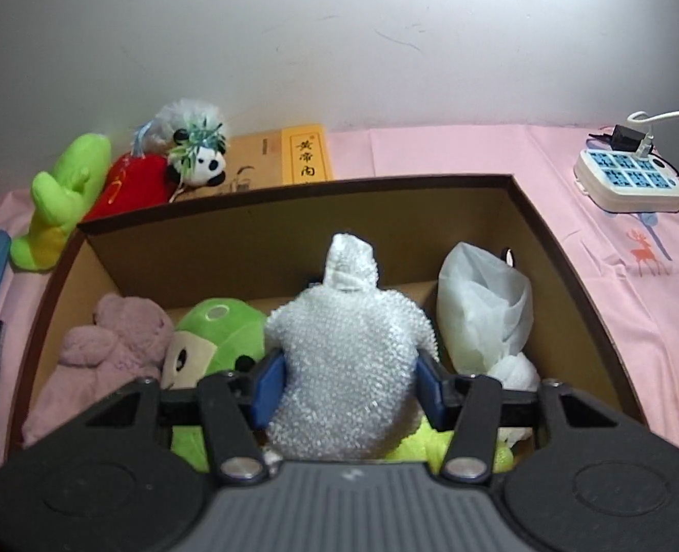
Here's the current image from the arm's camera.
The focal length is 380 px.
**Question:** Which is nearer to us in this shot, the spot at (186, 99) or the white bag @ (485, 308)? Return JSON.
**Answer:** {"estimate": "white bag @ (485, 308)"}

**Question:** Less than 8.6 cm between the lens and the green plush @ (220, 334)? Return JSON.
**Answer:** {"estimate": false}

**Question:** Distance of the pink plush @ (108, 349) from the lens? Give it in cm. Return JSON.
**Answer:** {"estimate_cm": 20.9}

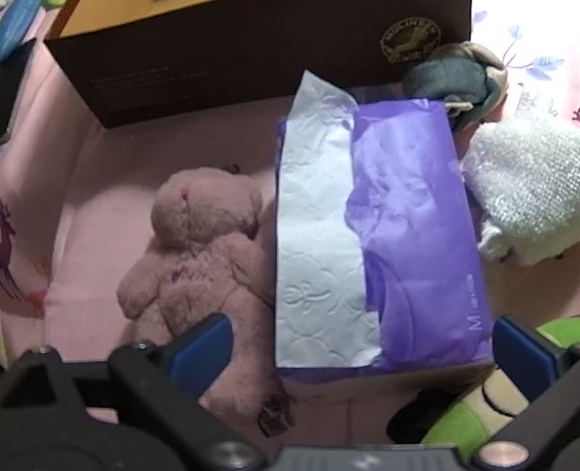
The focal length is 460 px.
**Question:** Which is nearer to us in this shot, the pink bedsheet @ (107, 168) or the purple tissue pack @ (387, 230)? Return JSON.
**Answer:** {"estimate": "purple tissue pack"}

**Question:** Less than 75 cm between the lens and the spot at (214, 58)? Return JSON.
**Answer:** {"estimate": true}

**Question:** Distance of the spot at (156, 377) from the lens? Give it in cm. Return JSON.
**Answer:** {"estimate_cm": 8.6}

